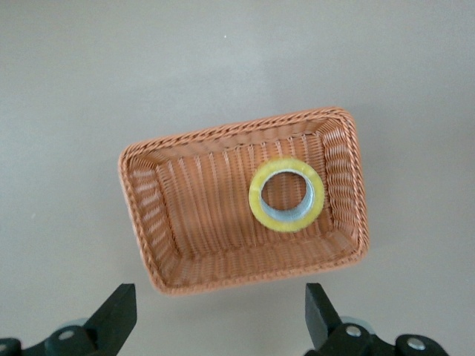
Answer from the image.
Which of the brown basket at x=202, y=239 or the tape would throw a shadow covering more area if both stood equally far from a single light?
the brown basket
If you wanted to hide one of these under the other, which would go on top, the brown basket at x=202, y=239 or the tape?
the brown basket
